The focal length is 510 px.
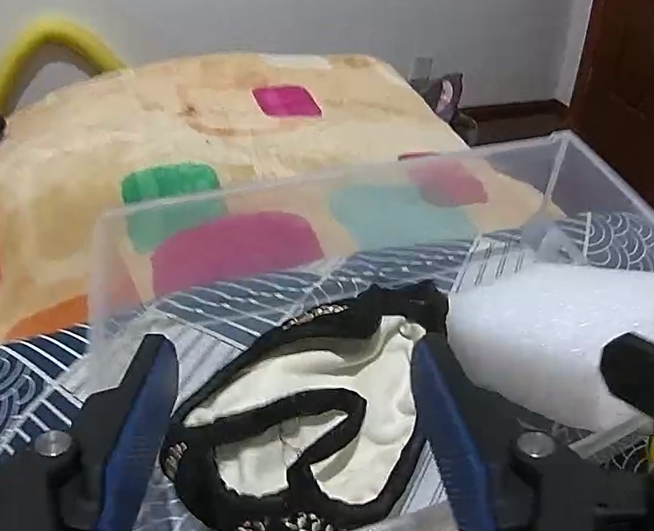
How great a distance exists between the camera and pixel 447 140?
2.288ft

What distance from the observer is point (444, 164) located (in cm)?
24.3

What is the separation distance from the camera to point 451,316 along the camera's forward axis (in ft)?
0.685

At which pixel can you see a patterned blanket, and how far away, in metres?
(214,130), 0.601 metres

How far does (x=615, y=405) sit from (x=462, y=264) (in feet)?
0.515

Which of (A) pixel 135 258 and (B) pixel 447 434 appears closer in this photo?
(B) pixel 447 434

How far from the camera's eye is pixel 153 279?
0.779 ft

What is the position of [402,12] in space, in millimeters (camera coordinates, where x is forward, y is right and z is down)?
(1566, 269, -854)

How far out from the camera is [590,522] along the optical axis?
0.061 meters

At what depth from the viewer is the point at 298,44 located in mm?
1490

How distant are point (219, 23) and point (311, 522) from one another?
1451 mm

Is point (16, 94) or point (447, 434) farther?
point (16, 94)

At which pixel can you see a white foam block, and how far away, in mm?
(569, 337), 156 mm

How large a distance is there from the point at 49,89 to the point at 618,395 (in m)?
1.513

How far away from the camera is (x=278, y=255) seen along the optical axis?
24.8 centimetres

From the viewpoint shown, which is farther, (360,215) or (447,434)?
(360,215)

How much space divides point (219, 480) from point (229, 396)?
4.1 centimetres

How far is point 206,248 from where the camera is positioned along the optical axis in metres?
0.233

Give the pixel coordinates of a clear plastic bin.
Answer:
[263, 213]

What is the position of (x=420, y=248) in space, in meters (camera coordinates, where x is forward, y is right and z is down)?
(0.275, 0.051, -0.009)
